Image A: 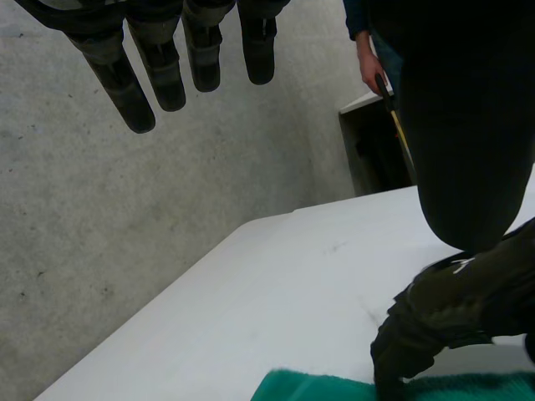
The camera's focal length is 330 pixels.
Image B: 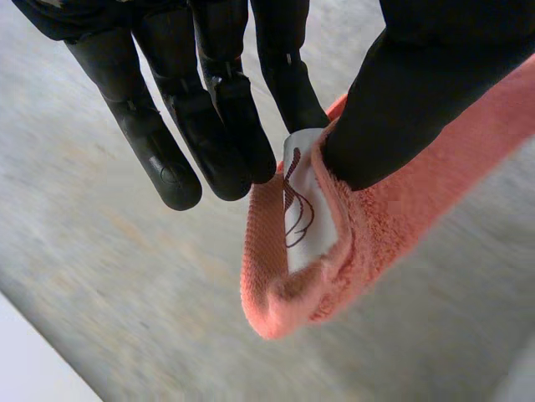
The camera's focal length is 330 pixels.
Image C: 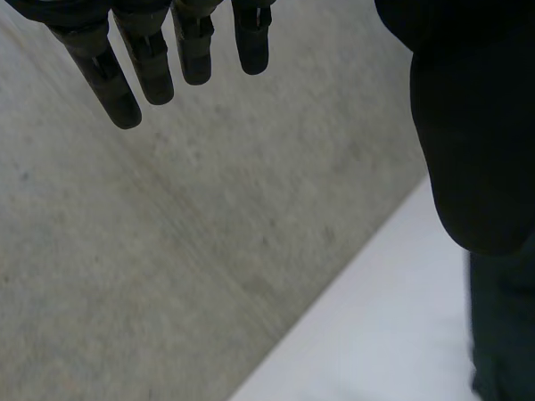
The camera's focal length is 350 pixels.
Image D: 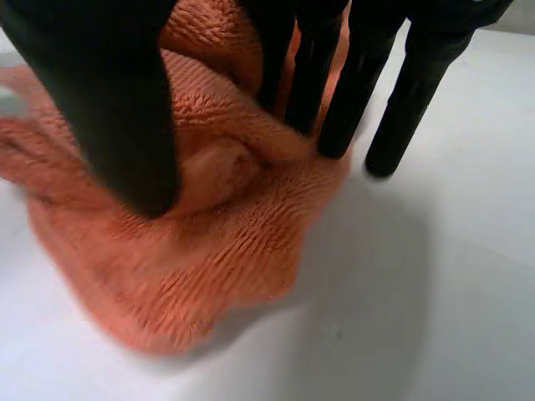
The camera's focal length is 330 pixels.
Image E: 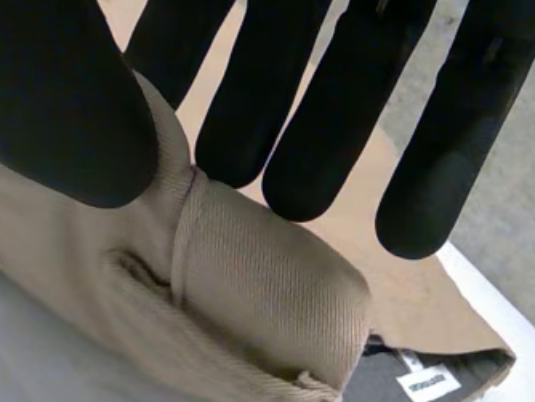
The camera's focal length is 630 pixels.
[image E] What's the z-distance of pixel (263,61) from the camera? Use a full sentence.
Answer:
The depth at pixel (263,61) is 140 mm.
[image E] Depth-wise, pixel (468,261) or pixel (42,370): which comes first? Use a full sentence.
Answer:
Between pixel (468,261) and pixel (42,370), the one that comes first in depth is pixel (42,370).
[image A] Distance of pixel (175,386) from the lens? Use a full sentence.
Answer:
By my estimate, pixel (175,386) is 399 mm from the camera.
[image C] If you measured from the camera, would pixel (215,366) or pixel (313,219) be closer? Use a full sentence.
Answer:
In the depth comparison of pixel (215,366) and pixel (313,219), the closer one is pixel (215,366).
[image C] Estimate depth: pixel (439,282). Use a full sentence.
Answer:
From the lens, pixel (439,282) is about 425 mm away.
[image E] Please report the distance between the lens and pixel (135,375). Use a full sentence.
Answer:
Along the camera's viewing axis, pixel (135,375) is 208 mm out.
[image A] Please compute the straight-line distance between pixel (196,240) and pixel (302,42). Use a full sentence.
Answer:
The segment joining pixel (196,240) and pixel (302,42) has a length of 1115 mm.
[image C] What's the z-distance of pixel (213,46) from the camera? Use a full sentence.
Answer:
The camera is separated from pixel (213,46) by 710 mm.
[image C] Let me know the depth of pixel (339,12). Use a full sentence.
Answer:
Measured from the camera, pixel (339,12) is 848 mm away.
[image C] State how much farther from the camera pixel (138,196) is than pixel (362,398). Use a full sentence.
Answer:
The depth gap between pixel (362,398) and the farther pixel (138,196) is 247 mm.
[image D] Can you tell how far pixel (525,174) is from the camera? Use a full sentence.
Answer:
The depth of pixel (525,174) is 196 mm.
